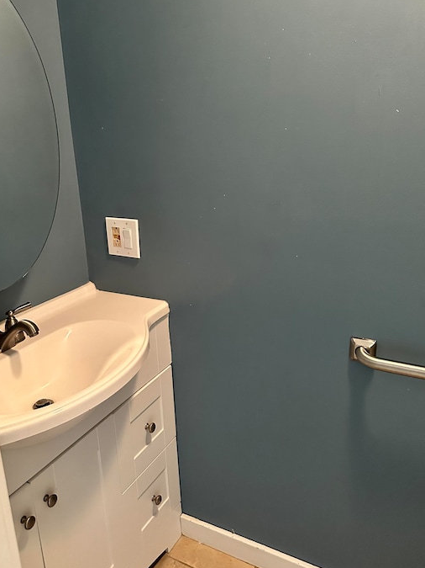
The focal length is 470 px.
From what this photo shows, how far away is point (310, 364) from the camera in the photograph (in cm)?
131

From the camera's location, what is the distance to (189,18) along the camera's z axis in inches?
46.6

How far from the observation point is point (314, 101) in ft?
3.59

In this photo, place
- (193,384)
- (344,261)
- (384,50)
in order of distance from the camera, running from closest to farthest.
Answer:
(384,50) < (344,261) < (193,384)

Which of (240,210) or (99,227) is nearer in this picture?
(240,210)

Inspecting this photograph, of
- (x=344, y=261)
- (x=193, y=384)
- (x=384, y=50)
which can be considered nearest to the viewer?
(x=384, y=50)

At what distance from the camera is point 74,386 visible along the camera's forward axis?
1.29 m

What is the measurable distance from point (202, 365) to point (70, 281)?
1.68 feet

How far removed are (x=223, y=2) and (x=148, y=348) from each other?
0.93m

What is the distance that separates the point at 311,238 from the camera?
1.20m

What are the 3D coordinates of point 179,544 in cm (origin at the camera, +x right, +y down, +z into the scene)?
(-12, 91, 171)

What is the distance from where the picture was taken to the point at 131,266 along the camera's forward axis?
151 cm

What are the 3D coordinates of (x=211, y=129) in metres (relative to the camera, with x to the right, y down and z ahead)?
(0.00, -0.42, 1.24)

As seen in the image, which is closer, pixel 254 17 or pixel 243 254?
pixel 254 17

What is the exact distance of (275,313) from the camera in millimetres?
1312

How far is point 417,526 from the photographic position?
1296 mm

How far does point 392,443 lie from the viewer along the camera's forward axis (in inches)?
49.4

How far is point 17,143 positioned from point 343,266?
95 cm

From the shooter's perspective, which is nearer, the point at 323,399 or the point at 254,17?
the point at 254,17

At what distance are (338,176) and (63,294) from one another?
3.05 feet

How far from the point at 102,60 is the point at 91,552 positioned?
1.36m

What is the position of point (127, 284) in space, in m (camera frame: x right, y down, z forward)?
(-0.28, 0.00, 1.54)

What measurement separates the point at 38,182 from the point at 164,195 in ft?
1.22
